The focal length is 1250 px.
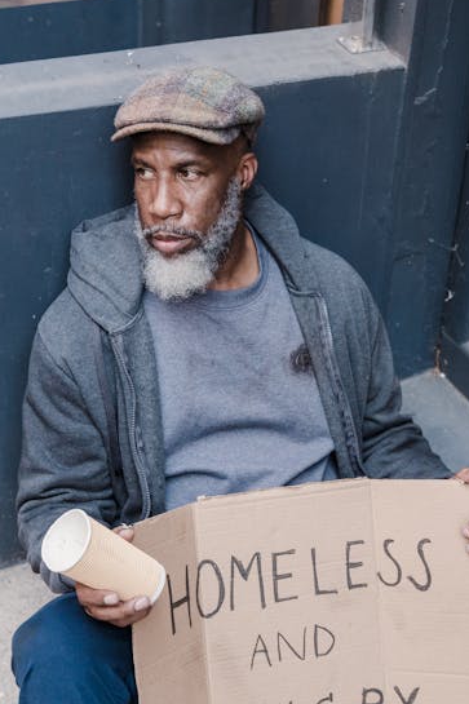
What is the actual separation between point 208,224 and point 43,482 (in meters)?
0.68

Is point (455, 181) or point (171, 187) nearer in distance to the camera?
point (171, 187)

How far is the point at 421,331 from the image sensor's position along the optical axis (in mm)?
3724

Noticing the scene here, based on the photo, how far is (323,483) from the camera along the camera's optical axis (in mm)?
2486

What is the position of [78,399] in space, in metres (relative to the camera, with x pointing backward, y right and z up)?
(-2.73, -0.34, -0.11)

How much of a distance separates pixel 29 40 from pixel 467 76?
7.47ft

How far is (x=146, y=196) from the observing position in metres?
2.71

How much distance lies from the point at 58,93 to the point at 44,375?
654 millimetres

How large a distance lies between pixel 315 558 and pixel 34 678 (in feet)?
2.03

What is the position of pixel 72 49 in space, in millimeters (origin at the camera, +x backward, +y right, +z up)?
(-5125, -664, 1242)

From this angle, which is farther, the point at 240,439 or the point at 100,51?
the point at 100,51

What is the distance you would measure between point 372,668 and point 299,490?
393mm

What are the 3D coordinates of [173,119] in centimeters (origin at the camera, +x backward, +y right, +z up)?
(-259, -13, 48)

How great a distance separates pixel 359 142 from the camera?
10.6 feet

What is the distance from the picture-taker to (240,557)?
2.43 metres

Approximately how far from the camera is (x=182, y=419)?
277 cm

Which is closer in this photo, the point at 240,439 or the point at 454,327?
the point at 240,439

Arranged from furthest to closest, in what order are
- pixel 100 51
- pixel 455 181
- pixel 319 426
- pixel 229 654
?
pixel 100 51 → pixel 455 181 → pixel 319 426 → pixel 229 654

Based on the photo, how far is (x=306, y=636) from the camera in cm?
247

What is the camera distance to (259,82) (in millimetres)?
3019

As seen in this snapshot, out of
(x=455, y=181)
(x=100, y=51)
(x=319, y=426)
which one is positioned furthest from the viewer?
(x=100, y=51)

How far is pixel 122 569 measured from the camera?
234 cm

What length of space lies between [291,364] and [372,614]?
0.63 meters
